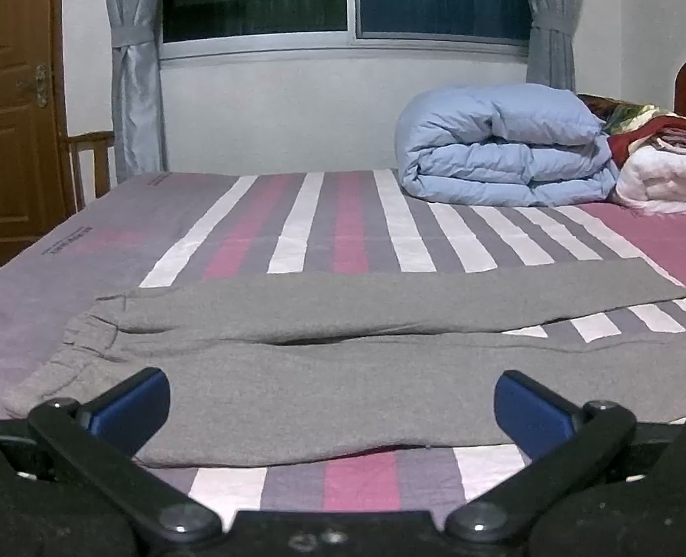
[INFO] camera depth of point (50, 60): 1.68 metres
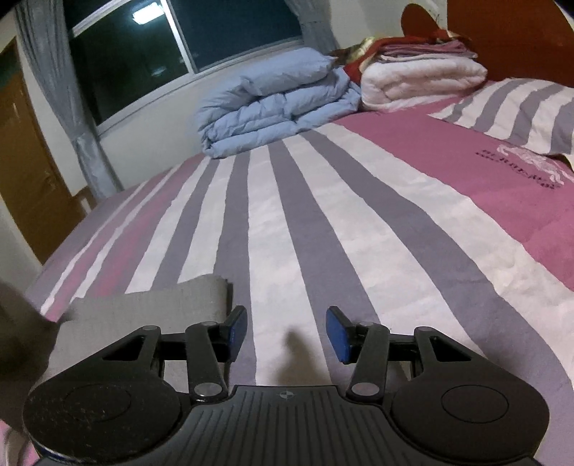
[INFO] camera depth of point (492, 190): 0.26 metres
